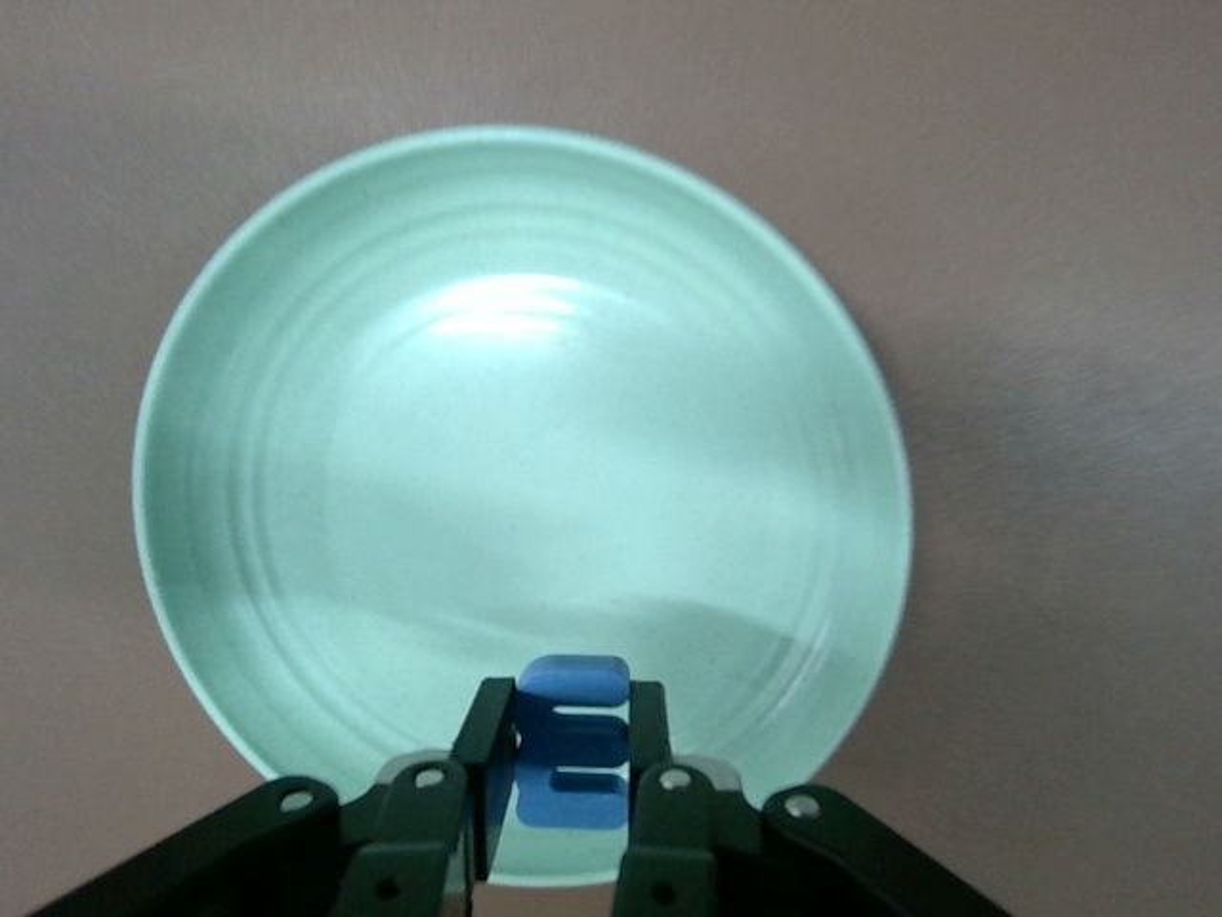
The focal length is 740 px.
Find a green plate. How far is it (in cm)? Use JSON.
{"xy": [506, 400], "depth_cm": 20.0}
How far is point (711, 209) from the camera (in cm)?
16.6
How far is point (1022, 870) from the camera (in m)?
0.221
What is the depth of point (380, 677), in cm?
22.1
